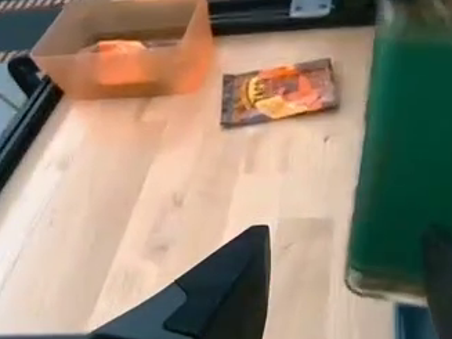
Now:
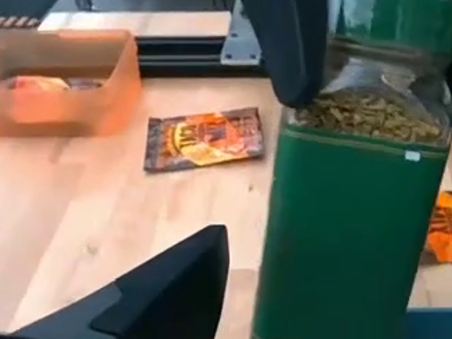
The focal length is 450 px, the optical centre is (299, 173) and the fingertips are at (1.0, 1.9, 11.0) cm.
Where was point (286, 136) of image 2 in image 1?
[384, 39]
